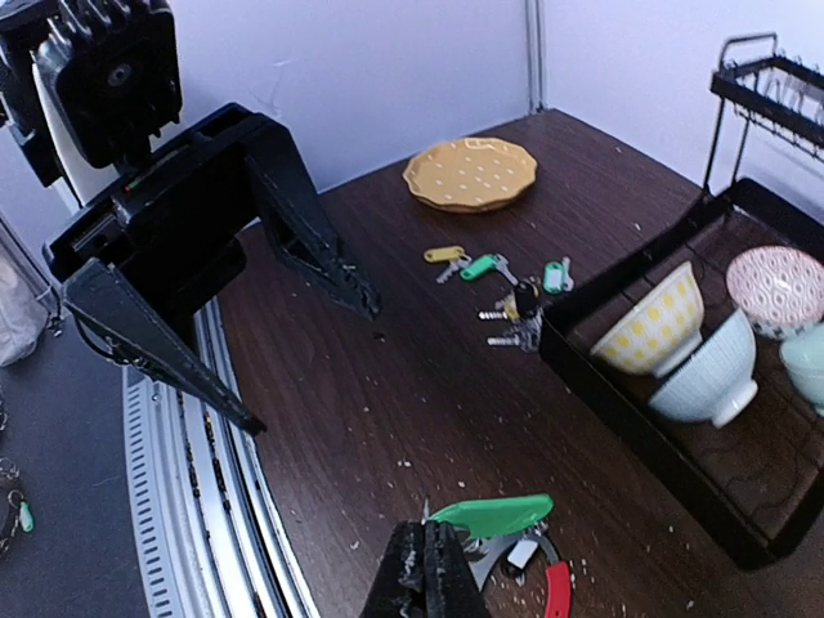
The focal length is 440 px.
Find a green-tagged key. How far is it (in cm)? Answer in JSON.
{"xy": [487, 263], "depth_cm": 50.5}
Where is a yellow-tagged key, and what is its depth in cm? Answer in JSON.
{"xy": [444, 254], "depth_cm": 53.1}
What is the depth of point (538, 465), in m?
0.34
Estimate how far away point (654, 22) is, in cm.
49.1
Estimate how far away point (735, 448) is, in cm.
29.4
